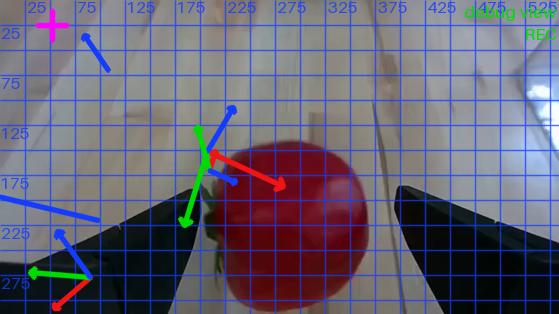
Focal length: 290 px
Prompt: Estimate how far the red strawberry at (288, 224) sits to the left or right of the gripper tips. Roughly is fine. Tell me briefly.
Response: Close to 7 millimeters left.

